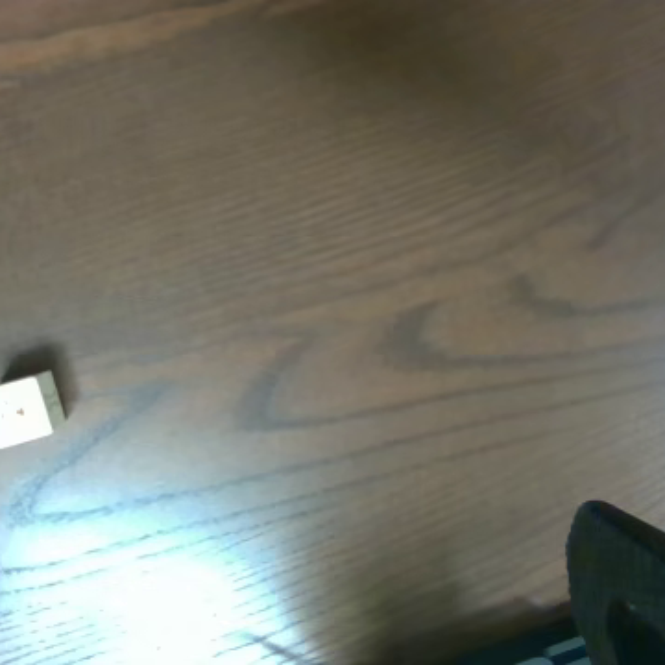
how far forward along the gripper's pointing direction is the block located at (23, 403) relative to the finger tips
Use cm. 18.5
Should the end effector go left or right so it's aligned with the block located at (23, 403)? left
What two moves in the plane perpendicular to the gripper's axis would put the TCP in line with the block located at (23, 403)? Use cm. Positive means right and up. [-12.5, -8.7]
